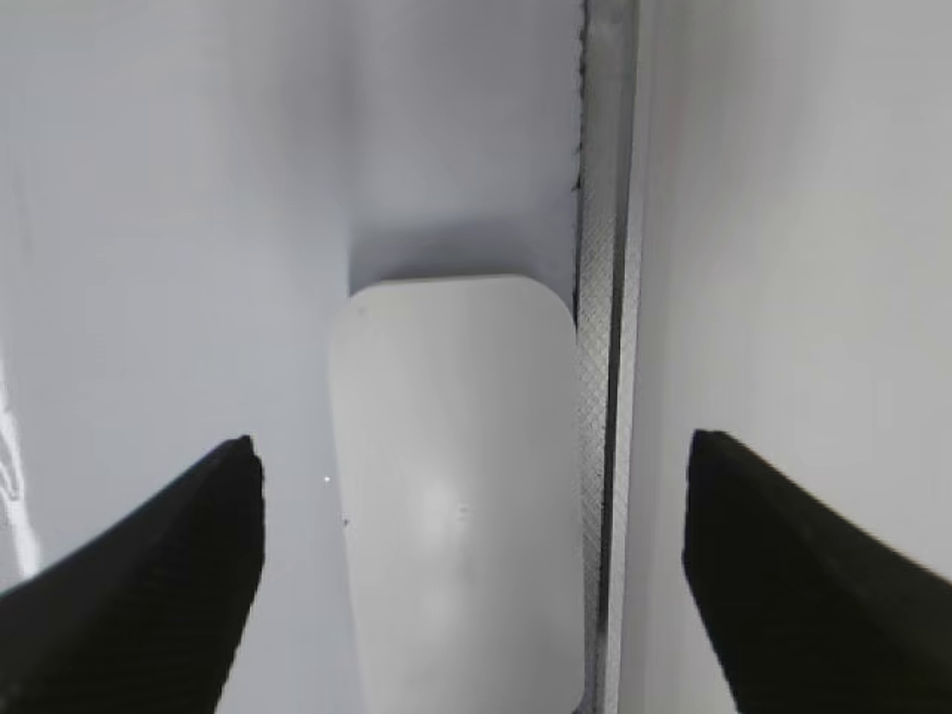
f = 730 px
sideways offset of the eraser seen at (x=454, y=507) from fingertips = left by 0.4 centimetres
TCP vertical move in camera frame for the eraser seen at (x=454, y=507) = down
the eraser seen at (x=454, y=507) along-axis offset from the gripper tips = 6.9 centimetres
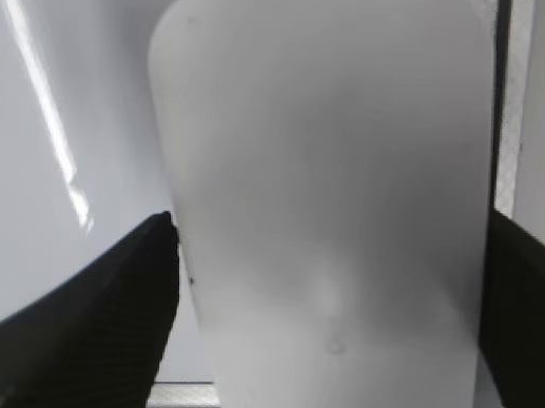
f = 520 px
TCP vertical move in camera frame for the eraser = up
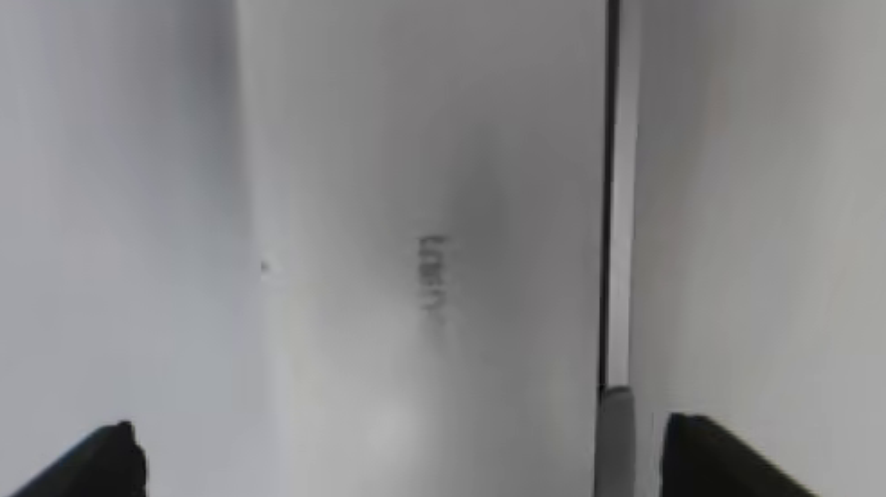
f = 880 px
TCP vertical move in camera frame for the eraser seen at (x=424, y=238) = up
